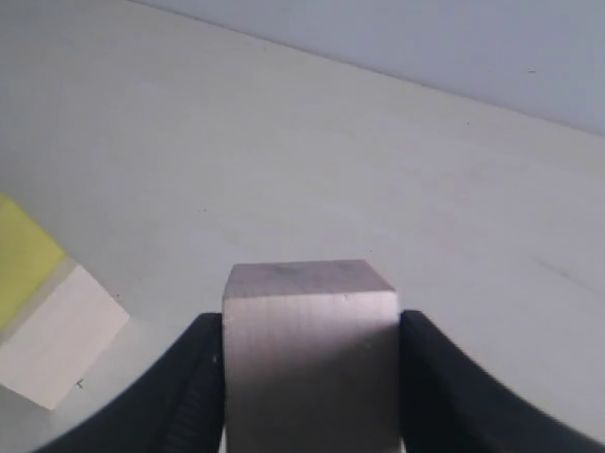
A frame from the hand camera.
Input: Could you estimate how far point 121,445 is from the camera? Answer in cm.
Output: I'd estimate 6.7 cm.
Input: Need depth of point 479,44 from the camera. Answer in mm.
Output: I'd estimate 414 mm.
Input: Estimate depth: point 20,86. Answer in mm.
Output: Looks like 577 mm.
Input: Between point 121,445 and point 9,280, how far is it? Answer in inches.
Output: roughly 10.4 in
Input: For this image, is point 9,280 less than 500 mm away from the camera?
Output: Yep.
